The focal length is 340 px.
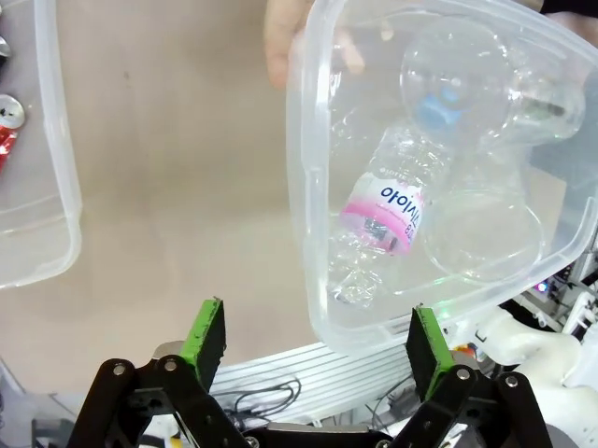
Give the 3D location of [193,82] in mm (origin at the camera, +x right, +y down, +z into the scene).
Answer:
(-112, -156, 325)

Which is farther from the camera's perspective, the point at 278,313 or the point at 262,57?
the point at 278,313

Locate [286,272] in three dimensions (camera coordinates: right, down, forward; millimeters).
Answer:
(-18, 59, 462)

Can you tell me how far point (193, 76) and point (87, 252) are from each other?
0.242 metres

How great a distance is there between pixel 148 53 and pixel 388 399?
3.579 feet

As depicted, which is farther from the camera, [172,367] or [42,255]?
[42,255]

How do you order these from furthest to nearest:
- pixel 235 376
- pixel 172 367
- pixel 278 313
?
pixel 235 376, pixel 278 313, pixel 172 367

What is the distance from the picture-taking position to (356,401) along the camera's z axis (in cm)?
92.1

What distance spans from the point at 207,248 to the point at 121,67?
0.777 ft

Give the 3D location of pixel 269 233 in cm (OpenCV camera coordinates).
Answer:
(-3.8, 0.6, 42.9)

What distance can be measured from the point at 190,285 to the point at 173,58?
27.6cm

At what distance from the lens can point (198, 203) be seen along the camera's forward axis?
0.382 meters

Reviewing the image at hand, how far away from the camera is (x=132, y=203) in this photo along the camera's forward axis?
0.353m

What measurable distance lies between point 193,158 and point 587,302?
6.347 ft

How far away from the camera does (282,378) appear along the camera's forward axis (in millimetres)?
761

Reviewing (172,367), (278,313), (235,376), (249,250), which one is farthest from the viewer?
(235,376)

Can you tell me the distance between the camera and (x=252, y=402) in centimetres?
76.1

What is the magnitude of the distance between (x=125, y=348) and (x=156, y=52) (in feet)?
1.286

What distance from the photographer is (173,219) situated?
1.242ft

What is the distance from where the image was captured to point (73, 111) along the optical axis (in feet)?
0.949

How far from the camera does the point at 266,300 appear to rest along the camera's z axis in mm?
471

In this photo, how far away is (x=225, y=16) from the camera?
305 millimetres

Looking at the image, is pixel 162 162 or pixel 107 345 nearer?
pixel 162 162
